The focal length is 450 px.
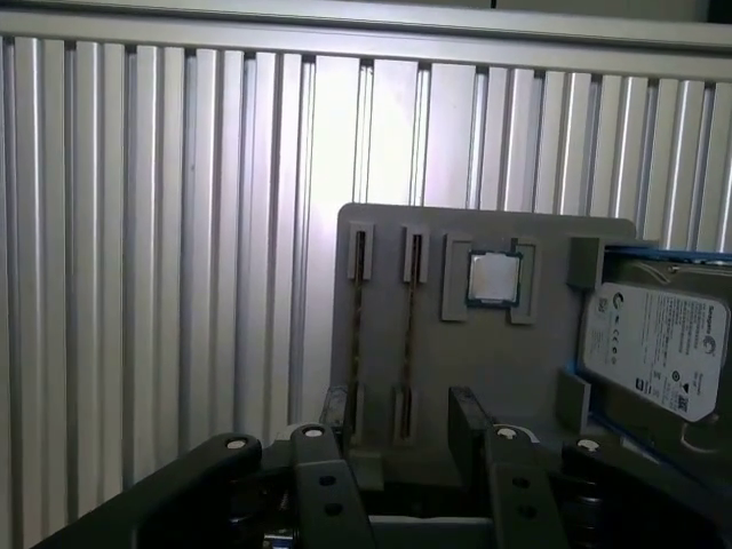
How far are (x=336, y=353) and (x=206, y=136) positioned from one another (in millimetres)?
172

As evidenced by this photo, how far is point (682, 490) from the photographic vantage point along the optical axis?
0.090 m

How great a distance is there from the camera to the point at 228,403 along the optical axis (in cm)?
32.2

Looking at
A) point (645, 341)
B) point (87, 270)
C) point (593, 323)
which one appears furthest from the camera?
point (87, 270)

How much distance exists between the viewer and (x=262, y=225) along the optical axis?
0.310m

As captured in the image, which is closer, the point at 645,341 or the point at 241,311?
the point at 645,341

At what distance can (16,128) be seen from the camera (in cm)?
30.2

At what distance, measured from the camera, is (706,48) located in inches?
12.07

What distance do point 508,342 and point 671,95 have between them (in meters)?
0.203

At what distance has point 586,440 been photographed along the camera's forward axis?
11.1cm

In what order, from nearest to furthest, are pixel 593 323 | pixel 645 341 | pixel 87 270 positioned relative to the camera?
pixel 645 341 → pixel 593 323 → pixel 87 270

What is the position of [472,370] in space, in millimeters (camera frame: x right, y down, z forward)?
(73, 63, 313)

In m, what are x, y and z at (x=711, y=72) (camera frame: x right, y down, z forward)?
(0.235, -0.141, 0.305)

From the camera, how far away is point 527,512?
0.081 m

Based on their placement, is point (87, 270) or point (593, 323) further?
point (87, 270)

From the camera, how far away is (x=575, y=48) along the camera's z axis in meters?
0.303

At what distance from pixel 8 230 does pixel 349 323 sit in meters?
0.245

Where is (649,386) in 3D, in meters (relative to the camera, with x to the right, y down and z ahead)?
(0.149, 0.056, 0.237)

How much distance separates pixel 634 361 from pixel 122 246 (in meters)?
0.331

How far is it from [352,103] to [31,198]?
229 mm

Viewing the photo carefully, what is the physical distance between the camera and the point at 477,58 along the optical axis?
30.1 centimetres

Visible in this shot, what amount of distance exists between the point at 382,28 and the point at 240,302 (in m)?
0.210
